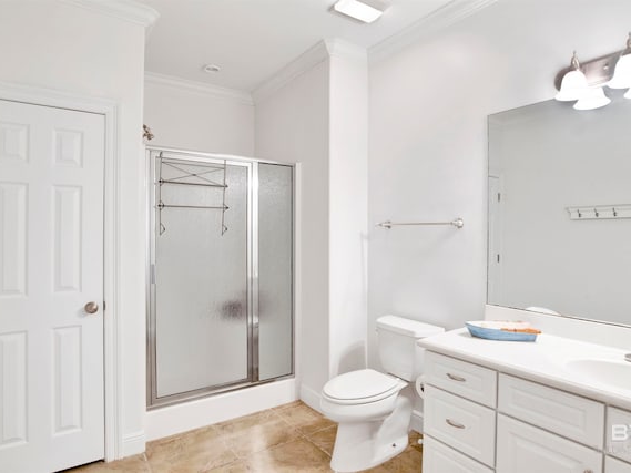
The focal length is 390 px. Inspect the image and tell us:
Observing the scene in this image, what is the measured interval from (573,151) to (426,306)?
3.89ft

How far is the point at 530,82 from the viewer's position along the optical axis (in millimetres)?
1906

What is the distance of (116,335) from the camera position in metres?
2.27

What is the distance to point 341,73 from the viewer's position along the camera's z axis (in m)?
2.76

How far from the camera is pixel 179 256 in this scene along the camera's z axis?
2614 mm

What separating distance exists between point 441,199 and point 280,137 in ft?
5.37

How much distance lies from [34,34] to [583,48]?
2.69 meters

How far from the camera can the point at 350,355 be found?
9.34 ft

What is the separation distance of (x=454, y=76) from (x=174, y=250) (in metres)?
2.07

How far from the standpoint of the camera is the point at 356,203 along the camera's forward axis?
2.86 metres

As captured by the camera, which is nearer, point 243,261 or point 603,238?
point 603,238

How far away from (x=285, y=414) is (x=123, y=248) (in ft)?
5.25

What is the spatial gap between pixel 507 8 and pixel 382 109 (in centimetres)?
97

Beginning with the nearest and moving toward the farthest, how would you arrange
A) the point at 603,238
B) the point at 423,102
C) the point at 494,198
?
the point at 603,238, the point at 494,198, the point at 423,102

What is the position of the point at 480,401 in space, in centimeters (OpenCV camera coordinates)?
(66, 66, 152)

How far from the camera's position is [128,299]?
7.61 feet

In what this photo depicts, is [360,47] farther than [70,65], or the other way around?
[360,47]

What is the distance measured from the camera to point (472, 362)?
1.55 meters

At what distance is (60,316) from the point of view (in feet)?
7.01

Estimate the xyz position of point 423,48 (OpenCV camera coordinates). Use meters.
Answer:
(0.69, -1.21, 2.46)

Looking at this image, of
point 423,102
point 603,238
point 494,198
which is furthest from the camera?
point 423,102

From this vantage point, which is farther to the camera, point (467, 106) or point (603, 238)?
point (467, 106)

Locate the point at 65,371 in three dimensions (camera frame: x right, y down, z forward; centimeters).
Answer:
(-135, 73, 215)
